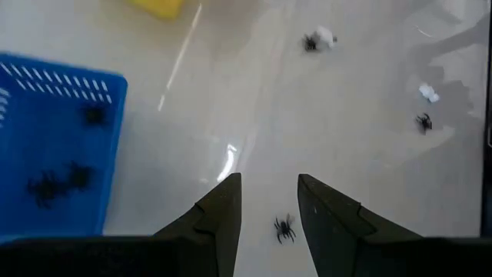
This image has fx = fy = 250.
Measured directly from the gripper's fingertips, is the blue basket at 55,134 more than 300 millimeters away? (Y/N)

N

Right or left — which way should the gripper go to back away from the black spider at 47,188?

right

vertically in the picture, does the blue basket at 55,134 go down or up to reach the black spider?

down

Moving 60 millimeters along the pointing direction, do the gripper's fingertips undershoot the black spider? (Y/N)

Y

